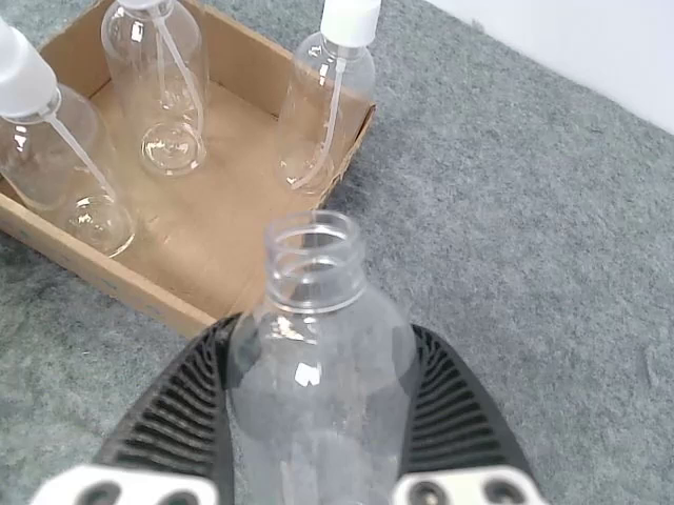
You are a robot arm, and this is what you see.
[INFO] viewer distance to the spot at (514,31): 46.8 centimeters.
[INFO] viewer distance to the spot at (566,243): 39.4 centimeters.
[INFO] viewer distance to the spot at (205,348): 11.4 centimeters.
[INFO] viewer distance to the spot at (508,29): 46.9 centimeters.
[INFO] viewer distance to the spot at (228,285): 32.2 centimeters.
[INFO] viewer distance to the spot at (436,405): 10.1 centimeters.
